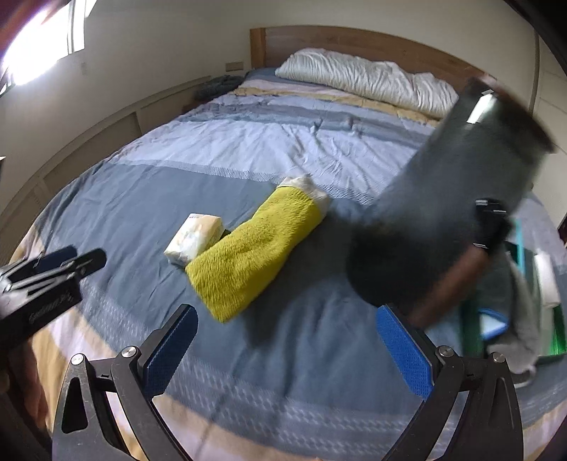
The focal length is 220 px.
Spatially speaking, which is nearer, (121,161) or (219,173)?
(219,173)

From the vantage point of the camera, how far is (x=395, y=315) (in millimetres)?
93

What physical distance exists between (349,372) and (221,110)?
0.92 metres

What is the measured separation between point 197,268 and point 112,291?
15.1 cm

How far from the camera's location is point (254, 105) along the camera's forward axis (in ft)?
2.56

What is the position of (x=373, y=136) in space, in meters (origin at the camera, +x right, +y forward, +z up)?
(0.250, 0.555, 0.306)

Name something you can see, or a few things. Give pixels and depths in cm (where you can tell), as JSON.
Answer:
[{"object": "tissue pack", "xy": [195, 238], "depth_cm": 23.7}, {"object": "yellow towel", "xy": [252, 248], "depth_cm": 21.3}, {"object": "green container", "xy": [553, 340]}]

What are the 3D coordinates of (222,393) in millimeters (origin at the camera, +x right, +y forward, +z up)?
(-57, 155, -134)

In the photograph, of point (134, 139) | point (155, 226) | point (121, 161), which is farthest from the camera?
point (134, 139)

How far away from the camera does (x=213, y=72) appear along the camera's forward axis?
143.6 cm

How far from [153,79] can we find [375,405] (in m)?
1.80

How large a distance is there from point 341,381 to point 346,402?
22 millimetres

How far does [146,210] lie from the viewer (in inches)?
12.43

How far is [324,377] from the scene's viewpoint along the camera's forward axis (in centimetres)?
16.7

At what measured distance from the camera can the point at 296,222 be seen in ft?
0.80

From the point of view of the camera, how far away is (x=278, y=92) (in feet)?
3.15

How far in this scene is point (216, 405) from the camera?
146 mm

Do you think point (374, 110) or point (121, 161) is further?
point (374, 110)
